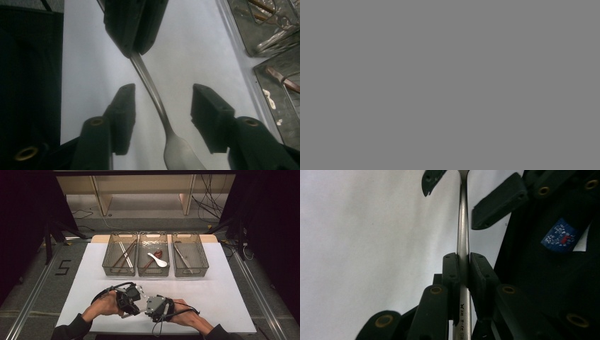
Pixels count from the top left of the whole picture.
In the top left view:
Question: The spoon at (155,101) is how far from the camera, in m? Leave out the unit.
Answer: 0.10

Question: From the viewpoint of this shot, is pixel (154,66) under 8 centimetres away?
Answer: Nope.

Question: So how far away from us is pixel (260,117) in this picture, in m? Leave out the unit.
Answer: 0.21

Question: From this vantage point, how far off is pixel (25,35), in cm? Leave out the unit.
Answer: 24

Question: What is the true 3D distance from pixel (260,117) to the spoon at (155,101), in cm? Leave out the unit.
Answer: 19

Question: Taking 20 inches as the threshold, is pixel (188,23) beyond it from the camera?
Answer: Nope.

